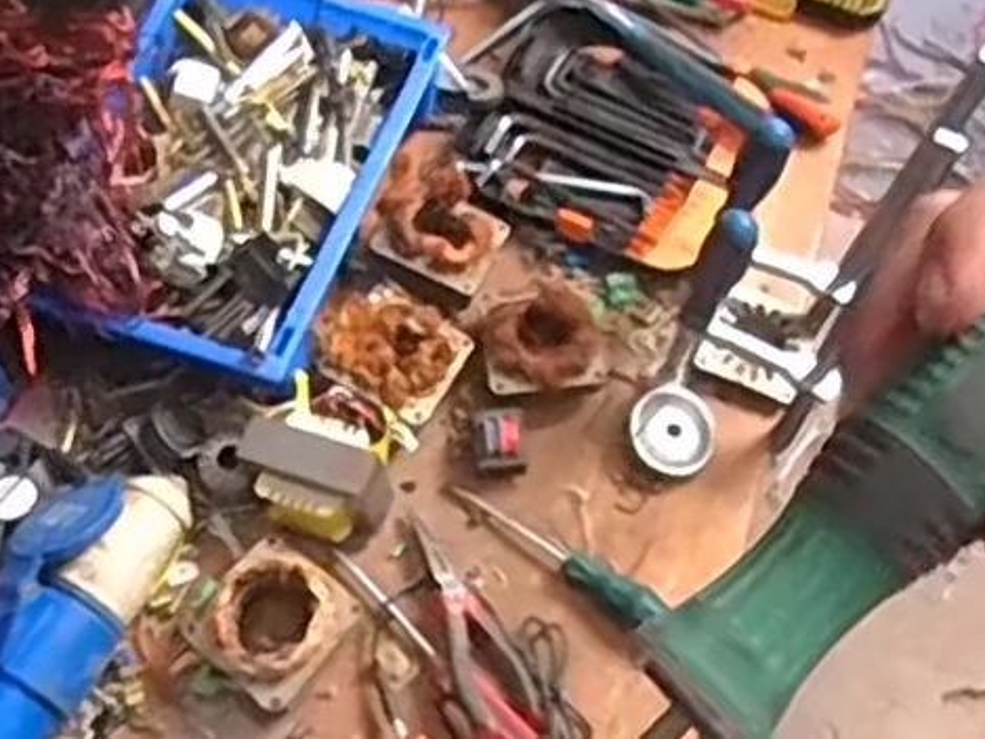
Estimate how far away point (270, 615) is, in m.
0.737
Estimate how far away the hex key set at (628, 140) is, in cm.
98.2
